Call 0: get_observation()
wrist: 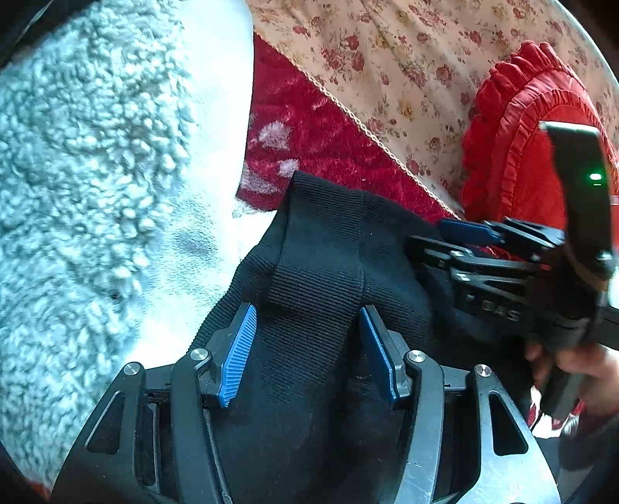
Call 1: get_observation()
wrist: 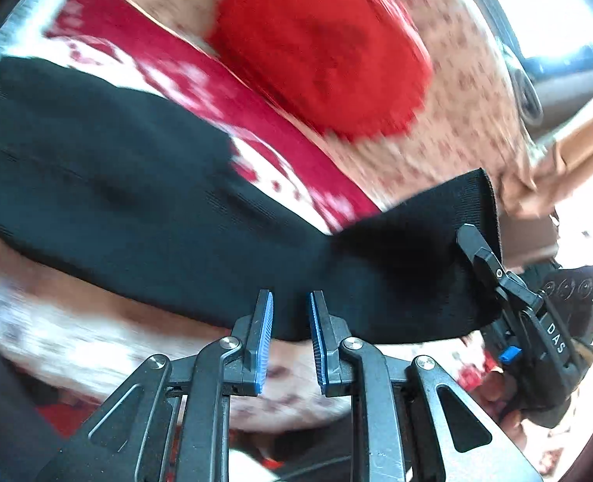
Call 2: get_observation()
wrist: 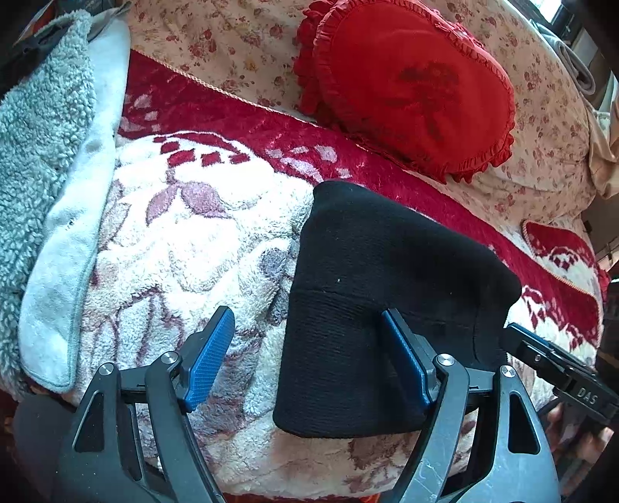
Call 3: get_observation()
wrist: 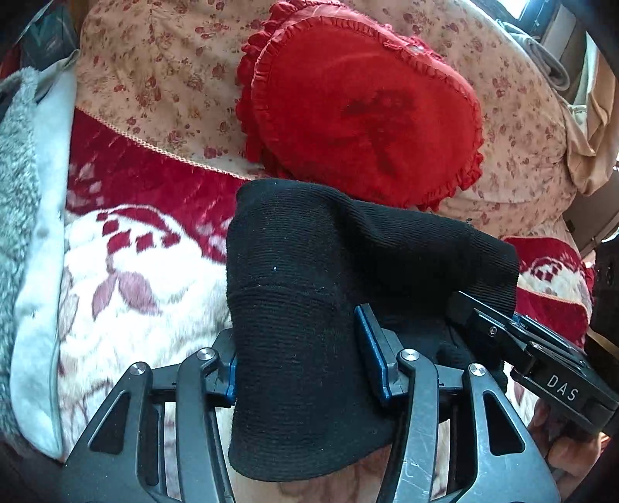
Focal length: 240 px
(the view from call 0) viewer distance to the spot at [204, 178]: 11.3 centimeters
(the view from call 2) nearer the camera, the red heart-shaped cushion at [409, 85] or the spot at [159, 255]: the spot at [159, 255]
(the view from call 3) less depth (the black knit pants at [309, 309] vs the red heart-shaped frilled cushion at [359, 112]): the black knit pants
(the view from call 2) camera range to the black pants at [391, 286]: 12.7 centimeters
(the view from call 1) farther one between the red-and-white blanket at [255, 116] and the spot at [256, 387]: the red-and-white blanket at [255, 116]
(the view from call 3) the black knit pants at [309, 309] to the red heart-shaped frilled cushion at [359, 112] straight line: 27.1 centimeters
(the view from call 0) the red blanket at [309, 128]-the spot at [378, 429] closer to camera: the spot at [378, 429]
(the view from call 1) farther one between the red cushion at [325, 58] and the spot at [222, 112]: the red cushion at [325, 58]
